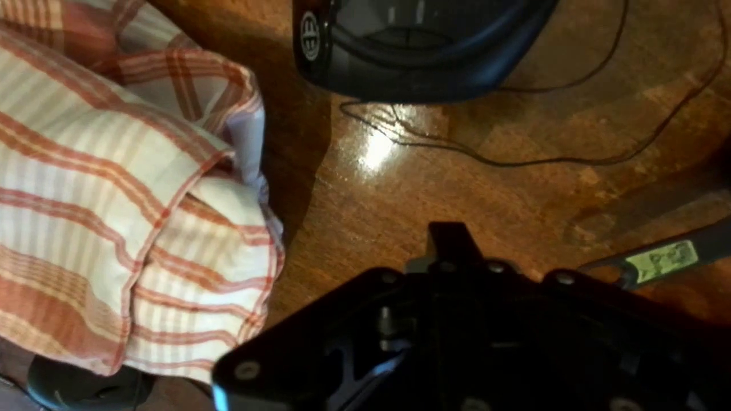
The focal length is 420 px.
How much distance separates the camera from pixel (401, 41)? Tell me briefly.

Maybe 15.2cm.

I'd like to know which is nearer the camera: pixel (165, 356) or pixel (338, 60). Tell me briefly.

Pixel (338, 60), by the look of it.

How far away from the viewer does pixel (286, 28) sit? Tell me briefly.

Depth: 20.2cm.

